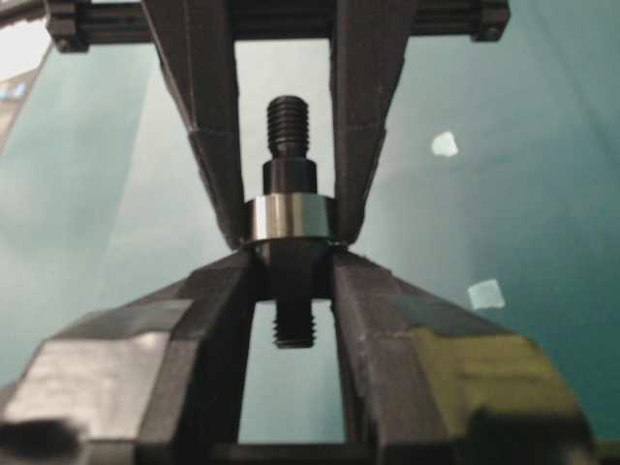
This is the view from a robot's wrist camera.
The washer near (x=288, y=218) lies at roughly 16 centimetres from the camera.
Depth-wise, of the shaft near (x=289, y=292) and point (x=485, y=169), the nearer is the shaft near (x=289, y=292).
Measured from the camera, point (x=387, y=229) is 29 centimetres away.
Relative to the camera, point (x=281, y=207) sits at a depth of 16 centimetres.
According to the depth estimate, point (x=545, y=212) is 26 centimetres from the camera.
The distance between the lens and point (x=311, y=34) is 16 centimetres.
